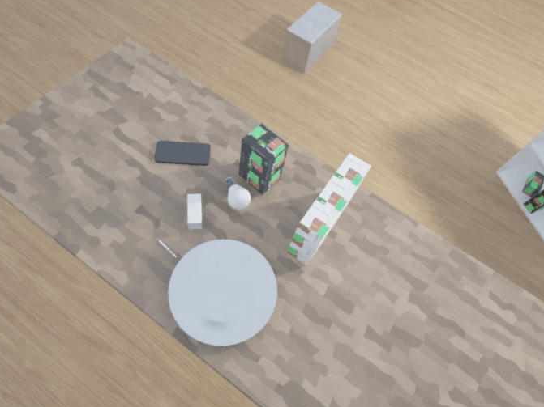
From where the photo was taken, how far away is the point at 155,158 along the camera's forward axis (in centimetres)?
103.0

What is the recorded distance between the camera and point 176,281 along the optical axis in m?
0.879

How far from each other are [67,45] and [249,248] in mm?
2129

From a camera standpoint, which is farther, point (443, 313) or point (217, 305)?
point (443, 313)

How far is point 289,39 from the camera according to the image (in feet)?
7.669

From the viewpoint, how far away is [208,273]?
0.906 metres

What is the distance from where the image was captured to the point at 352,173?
0.886 meters

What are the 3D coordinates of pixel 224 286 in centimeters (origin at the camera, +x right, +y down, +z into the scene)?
(-11.0, 19.1, 89.7)

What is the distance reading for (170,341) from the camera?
1.645 meters

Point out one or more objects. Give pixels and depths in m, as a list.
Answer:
- plate [222, 292]: 0.890 m
- bulb [237, 194]: 0.955 m
- box [262, 158]: 0.903 m
- phone [182, 153]: 1.049 m

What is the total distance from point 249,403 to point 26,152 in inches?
48.04

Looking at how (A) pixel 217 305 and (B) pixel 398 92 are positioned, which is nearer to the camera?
(A) pixel 217 305

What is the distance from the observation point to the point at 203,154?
41.54 inches

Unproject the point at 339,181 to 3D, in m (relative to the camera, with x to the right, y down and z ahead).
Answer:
(0.148, -0.048, 0.871)

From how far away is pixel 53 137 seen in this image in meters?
1.034

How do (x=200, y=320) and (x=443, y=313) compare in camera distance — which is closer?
(x=200, y=320)

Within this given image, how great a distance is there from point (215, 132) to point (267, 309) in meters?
0.516

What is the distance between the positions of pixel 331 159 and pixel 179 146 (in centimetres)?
127.1
